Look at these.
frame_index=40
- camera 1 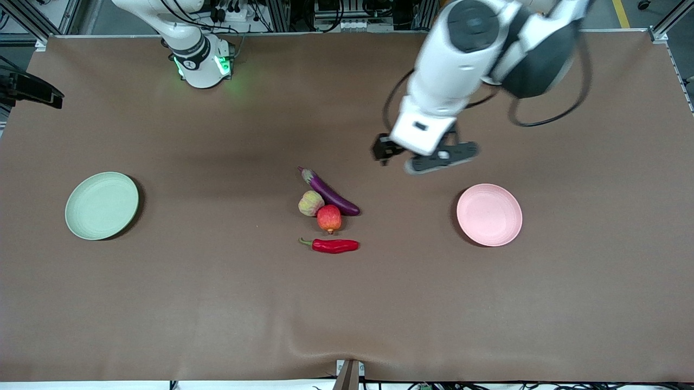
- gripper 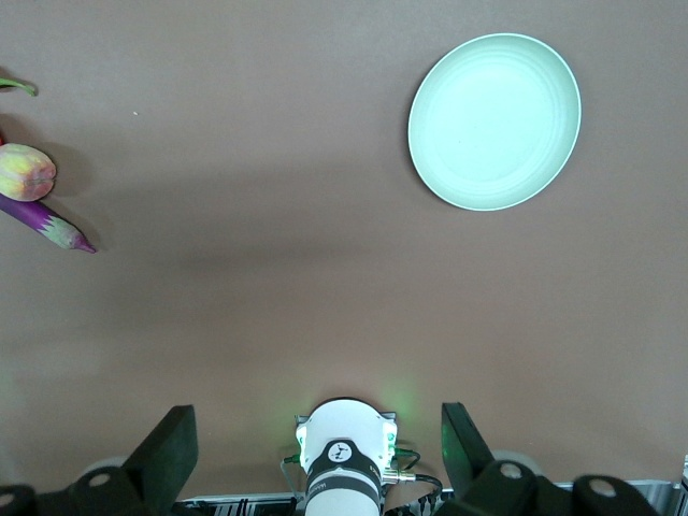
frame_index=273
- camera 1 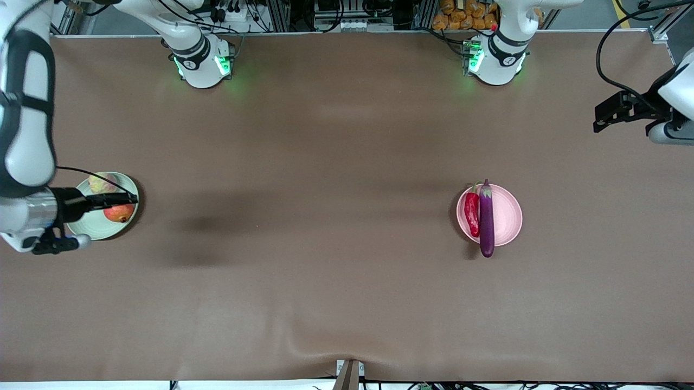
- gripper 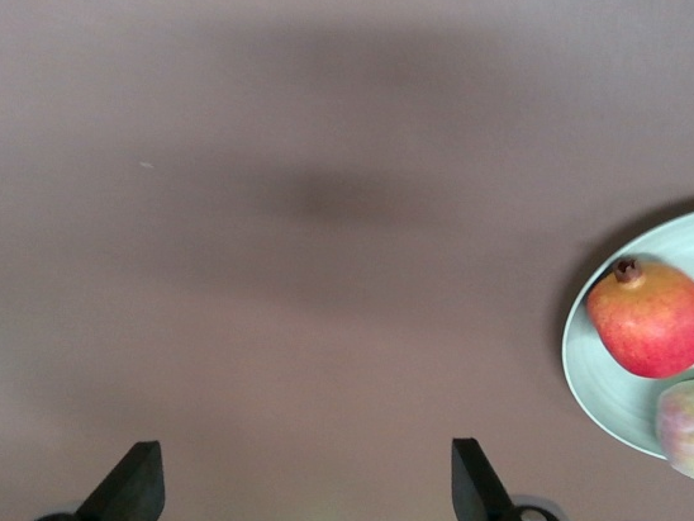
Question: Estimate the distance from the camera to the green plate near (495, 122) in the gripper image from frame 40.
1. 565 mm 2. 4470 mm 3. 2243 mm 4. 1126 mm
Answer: 1

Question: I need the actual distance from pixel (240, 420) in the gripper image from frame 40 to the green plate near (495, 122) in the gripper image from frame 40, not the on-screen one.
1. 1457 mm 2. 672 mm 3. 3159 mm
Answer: 2

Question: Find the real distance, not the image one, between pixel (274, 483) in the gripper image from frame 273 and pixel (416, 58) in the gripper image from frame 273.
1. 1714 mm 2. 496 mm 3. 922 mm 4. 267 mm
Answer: 2

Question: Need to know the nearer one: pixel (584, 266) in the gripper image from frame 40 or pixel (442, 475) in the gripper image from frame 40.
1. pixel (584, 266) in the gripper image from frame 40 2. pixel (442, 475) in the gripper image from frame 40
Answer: 1

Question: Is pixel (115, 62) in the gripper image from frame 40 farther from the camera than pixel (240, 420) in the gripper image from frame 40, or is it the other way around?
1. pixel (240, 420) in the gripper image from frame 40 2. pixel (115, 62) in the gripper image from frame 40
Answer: 1

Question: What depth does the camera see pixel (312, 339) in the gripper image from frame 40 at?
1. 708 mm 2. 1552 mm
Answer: 1

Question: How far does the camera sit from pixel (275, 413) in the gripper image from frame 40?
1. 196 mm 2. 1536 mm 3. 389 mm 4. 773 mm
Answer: 4

